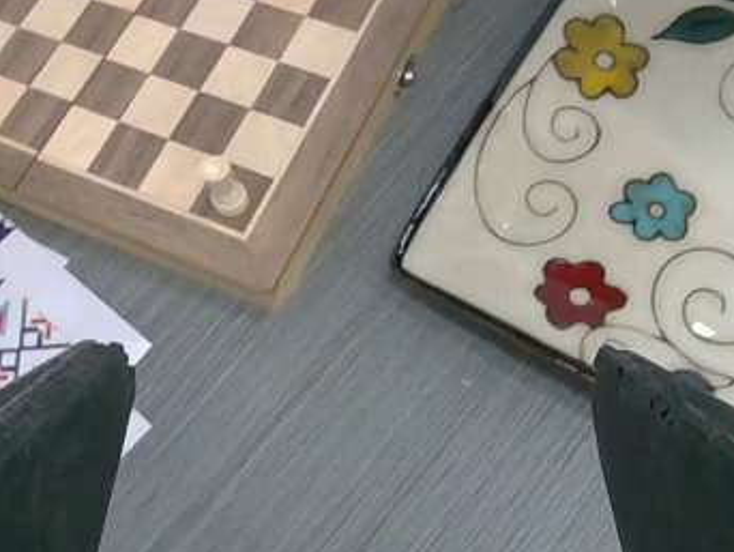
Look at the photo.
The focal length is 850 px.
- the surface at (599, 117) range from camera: 40.6 centimeters
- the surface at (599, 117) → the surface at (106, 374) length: 32.5 centimeters
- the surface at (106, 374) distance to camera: 13.6 centimeters
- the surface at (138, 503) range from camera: 36.9 centimeters
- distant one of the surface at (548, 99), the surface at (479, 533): The surface at (548, 99)
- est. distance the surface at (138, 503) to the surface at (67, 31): 25.0 centimeters
